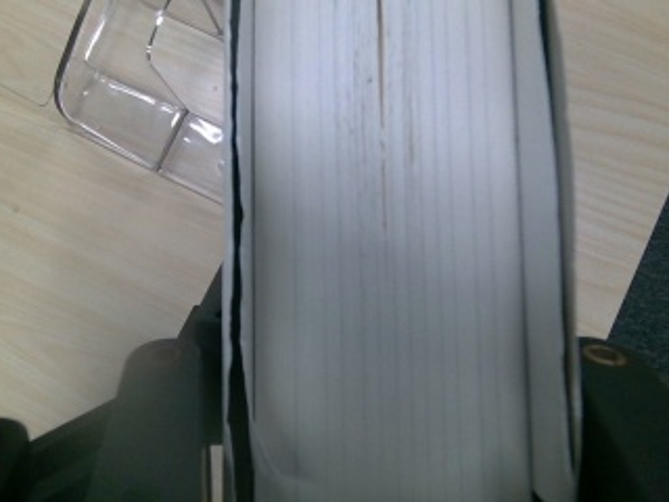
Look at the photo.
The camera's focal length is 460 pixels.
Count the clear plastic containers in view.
One
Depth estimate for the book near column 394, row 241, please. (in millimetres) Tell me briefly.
Close to 65 mm.
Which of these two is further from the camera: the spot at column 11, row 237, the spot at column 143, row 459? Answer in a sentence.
The farther one is the spot at column 11, row 237.
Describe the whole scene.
A thick book fills the middle of the view, its pale page edges turned toward the camera and marked by a few brownish streaks. Dark gripper parts are on both sides of it near the bottom. Behind it is a light wood-grain surface with a clear plastic container at the upper left, and a dark area shows at the right edge.
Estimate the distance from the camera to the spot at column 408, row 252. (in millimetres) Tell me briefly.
About 65 mm from the camera.
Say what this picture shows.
A thick book with its page edges facing the camera is held between dark gripper fingers above a light wooden surface, with a clear plastic container beside it.
